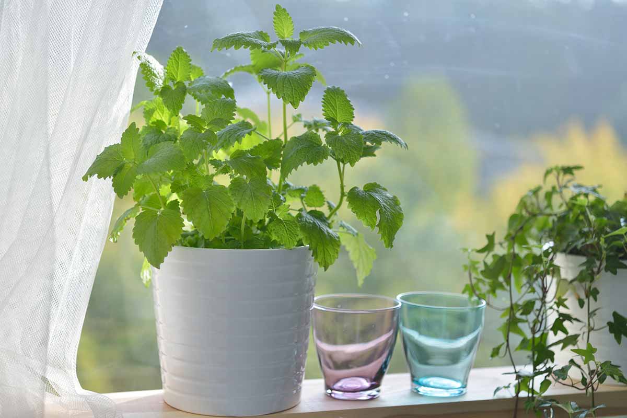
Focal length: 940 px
Give an estimate of the distance between the glass tumbler base @ (438,386) and the teal drinking glass @ (440,339). Give it in millimetres. Answer: 45
What distance separates the glass tumbler base @ (438,386) from the camera, in millimetres? Answer: 845
How long do you think the glass tumbler base @ (438,386) is, in millimetres? Answer: 49
teleop here, will the teal drinking glass @ (440,339) fit between the pads at 40 millimeters open? Reply YES or NO. Answer: NO
